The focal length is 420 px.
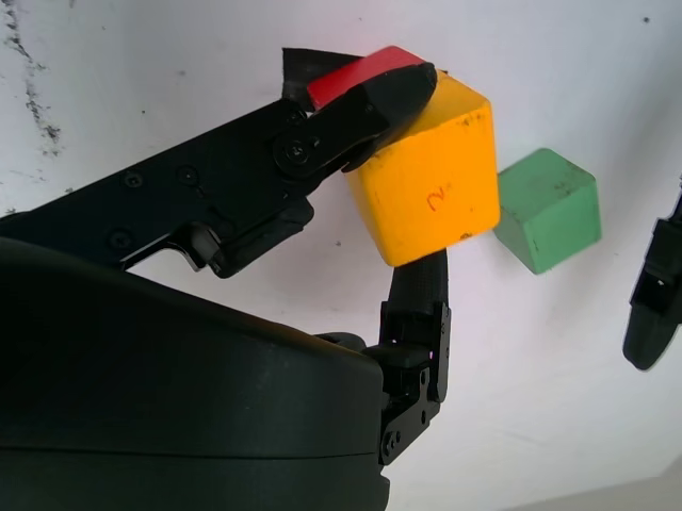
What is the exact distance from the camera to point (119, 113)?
18.5 centimetres

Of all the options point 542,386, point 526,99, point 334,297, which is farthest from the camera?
point 542,386

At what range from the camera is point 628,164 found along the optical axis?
28.3cm

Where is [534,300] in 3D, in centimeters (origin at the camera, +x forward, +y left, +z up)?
(34.5, -15.2, -3.6)

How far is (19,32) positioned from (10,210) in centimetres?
8.2

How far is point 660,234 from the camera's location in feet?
0.696

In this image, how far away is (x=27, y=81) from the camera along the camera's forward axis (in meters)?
0.170

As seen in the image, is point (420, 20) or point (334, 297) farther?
point (334, 297)

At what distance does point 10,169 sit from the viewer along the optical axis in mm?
187

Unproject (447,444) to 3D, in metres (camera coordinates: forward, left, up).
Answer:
(0.452, -0.105, -0.203)

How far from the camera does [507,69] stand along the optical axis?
0.725 feet

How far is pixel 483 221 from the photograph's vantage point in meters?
0.149

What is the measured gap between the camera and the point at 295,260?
256 mm

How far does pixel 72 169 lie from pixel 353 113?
0.531 feet

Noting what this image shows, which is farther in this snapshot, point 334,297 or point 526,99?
point 334,297

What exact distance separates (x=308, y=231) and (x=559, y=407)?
398 mm

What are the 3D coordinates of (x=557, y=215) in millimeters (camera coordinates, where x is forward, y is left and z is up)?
(229, -114, 23)

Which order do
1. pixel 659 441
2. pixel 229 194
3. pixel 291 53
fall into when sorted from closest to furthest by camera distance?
1. pixel 229 194
2. pixel 291 53
3. pixel 659 441

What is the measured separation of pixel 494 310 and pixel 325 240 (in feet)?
0.544

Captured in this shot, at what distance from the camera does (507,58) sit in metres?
0.217

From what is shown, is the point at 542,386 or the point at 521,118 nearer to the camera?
the point at 521,118

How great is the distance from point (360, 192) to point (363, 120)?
3.9 cm

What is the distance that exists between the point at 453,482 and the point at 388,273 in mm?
375
